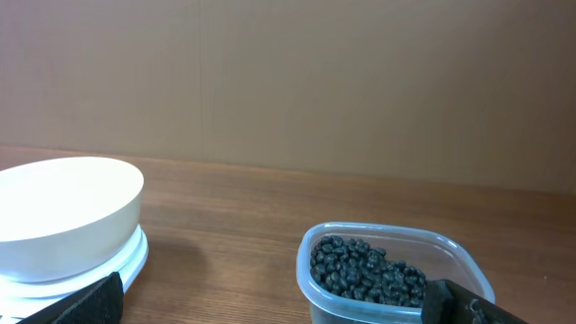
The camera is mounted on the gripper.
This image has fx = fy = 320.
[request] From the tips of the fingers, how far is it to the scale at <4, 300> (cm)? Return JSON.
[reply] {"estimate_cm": 31.8}
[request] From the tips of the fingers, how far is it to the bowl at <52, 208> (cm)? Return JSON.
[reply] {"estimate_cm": 37.8}
